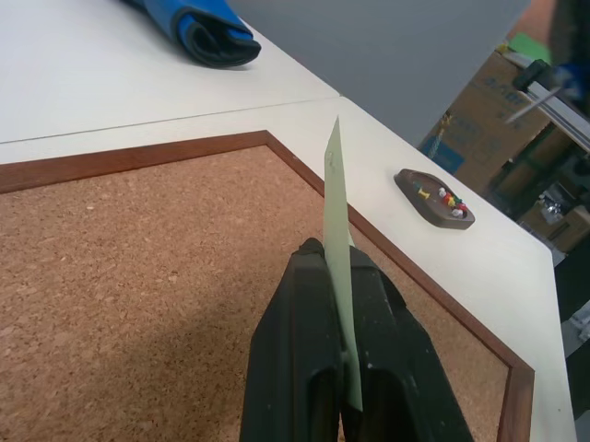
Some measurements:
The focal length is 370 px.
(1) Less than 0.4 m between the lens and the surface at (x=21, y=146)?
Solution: Yes.
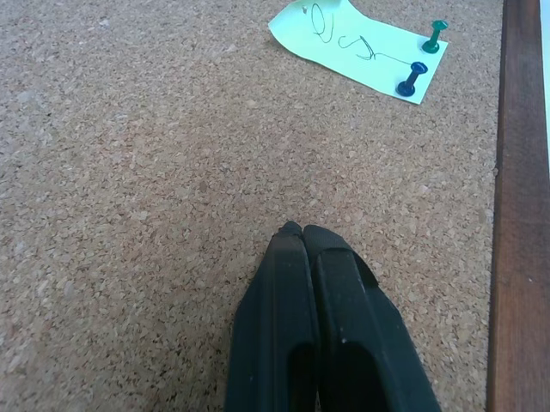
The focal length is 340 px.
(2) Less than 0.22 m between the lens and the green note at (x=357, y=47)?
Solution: Yes.
